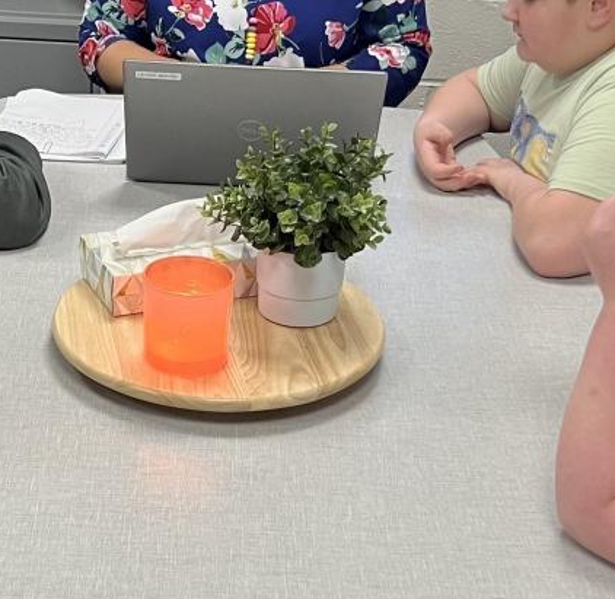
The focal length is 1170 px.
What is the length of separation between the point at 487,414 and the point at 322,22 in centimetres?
109

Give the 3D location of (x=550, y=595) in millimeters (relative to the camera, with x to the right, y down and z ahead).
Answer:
(195, 237, 1001)

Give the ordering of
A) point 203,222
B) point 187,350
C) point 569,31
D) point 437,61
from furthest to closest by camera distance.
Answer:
point 437,61 → point 569,31 → point 203,222 → point 187,350

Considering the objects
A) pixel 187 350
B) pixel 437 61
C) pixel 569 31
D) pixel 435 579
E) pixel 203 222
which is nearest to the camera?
pixel 435 579

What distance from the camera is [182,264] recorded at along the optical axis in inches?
49.4

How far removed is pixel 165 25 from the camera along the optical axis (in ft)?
6.96

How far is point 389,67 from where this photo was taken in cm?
211

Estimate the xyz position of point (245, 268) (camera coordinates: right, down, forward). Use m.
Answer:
(-0.07, -0.04, 1.36)

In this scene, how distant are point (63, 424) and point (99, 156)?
685 mm

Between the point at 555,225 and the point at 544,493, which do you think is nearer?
the point at 544,493

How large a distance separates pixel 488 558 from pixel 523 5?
960 mm

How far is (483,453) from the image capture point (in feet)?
3.81

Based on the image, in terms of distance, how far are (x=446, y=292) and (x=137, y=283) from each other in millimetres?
392

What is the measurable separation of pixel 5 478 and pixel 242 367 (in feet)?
0.90

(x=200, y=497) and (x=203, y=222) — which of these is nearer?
(x=200, y=497)

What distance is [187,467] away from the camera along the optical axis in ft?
3.61

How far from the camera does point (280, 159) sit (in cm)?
123

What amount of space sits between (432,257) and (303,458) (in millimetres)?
490

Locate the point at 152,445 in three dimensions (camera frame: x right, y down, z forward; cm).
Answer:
(-15, 14, 113)

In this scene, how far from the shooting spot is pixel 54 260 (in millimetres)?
1450

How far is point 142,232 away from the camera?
1373 millimetres

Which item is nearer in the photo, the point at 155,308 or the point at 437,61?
the point at 155,308

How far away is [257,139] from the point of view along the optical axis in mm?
1599
